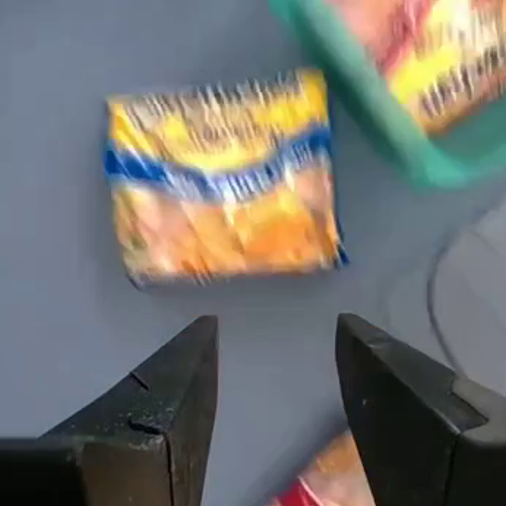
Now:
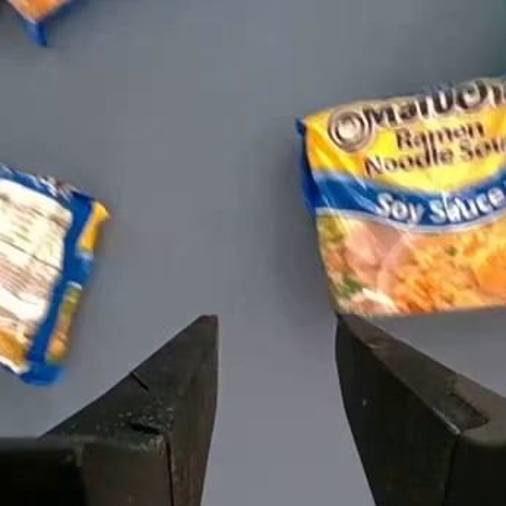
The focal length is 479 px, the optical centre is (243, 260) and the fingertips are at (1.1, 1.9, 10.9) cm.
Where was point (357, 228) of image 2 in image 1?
[147, 199]
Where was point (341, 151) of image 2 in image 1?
[139, 132]
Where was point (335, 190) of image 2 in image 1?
[131, 165]
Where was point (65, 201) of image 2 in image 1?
out of view
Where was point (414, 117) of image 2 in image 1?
[199, 108]
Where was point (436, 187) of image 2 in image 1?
[214, 167]
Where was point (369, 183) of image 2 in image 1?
[160, 161]
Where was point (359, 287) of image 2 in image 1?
[145, 250]
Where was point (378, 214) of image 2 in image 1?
[165, 187]
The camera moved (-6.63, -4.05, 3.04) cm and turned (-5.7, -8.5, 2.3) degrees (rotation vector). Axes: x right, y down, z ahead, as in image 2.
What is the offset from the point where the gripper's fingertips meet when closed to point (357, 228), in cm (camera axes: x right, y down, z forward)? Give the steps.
Same point in image 1: (147, 199)
Lens distortion: small
Without the rotation = (147, 199) rotated by (5.7, 8.5, -2.3) degrees = (215, 154)
Disparity in x = 215 − 357 = -142 px
Pixels from centre = 215 − 243 = -28 px
Depth = (focal length × move right − pixels from centre × move ahead) ÷ disparity = (479 × (-6.63) − (-28) × 3.04) ÷ (-142) = (-3175.77 − (-85.12)) ÷ (-142) = -3090.65 ÷ (-142) = 21.8 cm
Right of the camera = (x − centre x) × depth ÷ focal length = (357 − 243) × 21.8 ÷ 479 = 5.2 cm
Down from the camera = (y − centre y) × depth ÷ focal length = (228 − 260) × 21.8 ÷ 479 = -1.5 cm
Offset = (right, down, depth) − fingertips = (5.2, -1.5, 21.8) − (1.1, 1.9, 10.9) = (4.1, -3.4, 10.9) cm
Between the fingers? no
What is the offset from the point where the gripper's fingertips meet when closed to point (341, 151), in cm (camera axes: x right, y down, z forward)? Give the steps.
Same point in image 1: (139, 132)
Lens distortion: small
Without the rotation = (139, 132) rotated by (5.7, 8.5, -2.3) degrees = (204, 86)
Disparity in x = 204 − 341 = -137 px
Pixels from centre = 204 − 243 = -39 px
Depth = (focal length × move right − pixels from centre × move ahead) ÷ disparity = (479 × (-6.63) − (-39) × 3.04) ÷ (-137) = (-3175.77 − (-118.56)) ÷ (-137) = -3057.21 ÷ (-137) = 22.3 cm
Right of the camera = (x − centre x) × depth ÷ focal length = (341 − 243) × 22.3 ÷ 479 = 4.6 cm
Down from the camera = (y − centre y) × depth ÷ focal length = (151 − 260) × 22.3 ÷ 479 = -5.1 cm
Offset = (right, down, depth) − fingertips = (4.6, -5.1, 22.3) − (1.1, 1.9, 10.9) = (3.5, -7.0, 11.4) cm
Between the fingers? no
